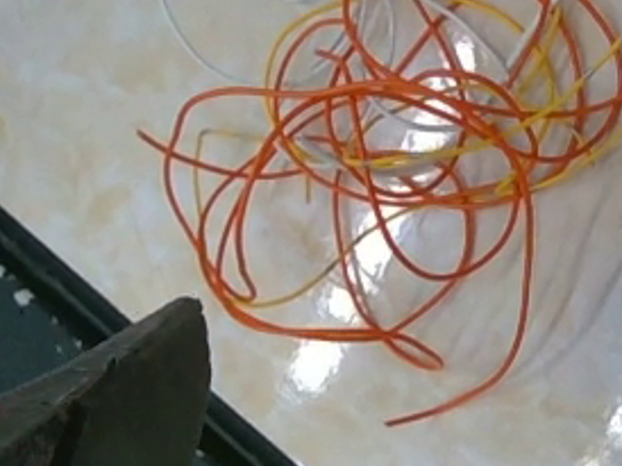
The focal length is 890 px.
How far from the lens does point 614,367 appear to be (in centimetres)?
24.3

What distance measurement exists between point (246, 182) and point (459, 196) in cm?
8.4

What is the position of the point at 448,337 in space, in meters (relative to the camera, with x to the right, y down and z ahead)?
(0.043, 0.032, 0.274)

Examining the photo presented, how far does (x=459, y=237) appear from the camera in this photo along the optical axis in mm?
273

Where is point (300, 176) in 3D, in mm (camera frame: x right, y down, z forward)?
(-3, -20, 309)

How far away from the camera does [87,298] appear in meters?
0.365

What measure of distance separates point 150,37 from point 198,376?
0.234 meters

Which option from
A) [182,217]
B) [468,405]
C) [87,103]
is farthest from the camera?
[87,103]

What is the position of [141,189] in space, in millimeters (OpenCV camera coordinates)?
(-63, -17, 351)

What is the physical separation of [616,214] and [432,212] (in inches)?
2.33

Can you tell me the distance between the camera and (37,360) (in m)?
0.373

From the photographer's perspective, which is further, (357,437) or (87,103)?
(87,103)

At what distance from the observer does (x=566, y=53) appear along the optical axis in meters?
0.256

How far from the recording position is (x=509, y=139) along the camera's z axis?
0.265 metres

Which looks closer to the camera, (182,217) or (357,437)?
(357,437)

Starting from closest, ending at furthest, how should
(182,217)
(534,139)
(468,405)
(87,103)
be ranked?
(534,139), (468,405), (182,217), (87,103)

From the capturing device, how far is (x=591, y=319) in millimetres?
248

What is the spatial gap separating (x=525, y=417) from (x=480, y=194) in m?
0.068

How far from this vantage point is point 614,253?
0.245 metres

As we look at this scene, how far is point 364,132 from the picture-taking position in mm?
295

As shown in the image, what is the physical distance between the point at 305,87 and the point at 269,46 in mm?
23

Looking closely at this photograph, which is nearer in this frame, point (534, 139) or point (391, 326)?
point (534, 139)
